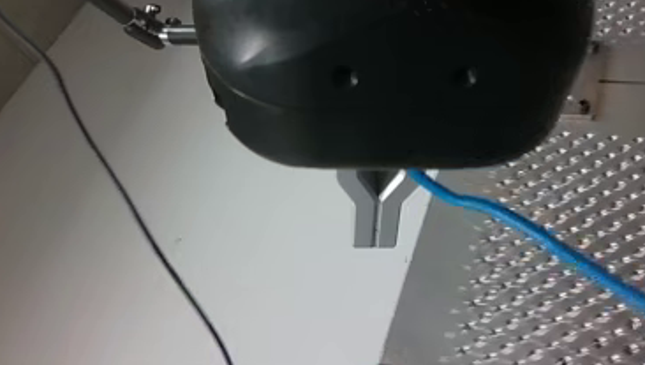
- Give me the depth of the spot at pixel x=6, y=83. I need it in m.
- Approx. 2.2 metres.
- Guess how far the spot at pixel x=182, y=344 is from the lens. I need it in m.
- Approx. 1.2 metres.
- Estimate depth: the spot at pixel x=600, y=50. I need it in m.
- Approx. 0.5 metres.
